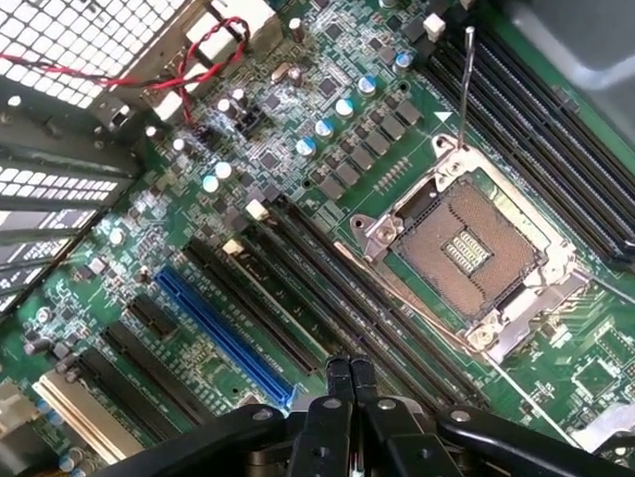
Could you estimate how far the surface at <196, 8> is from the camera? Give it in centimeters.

18.0

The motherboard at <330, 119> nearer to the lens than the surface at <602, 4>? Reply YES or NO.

NO.

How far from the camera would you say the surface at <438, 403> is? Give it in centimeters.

21.4

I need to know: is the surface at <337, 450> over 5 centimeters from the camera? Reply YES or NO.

YES.

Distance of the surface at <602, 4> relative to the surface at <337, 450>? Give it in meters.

0.184

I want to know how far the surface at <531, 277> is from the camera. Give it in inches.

8.3

